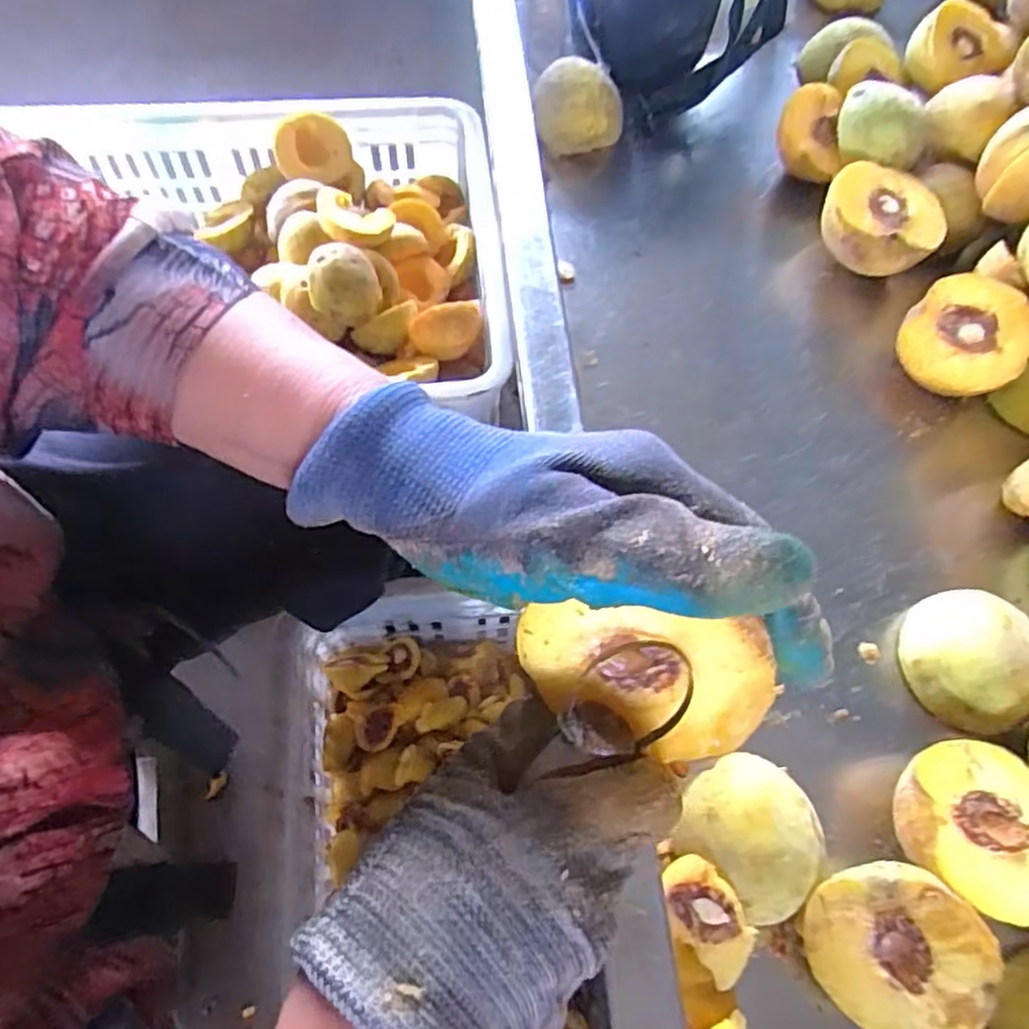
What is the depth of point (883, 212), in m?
0.428
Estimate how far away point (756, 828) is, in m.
0.280
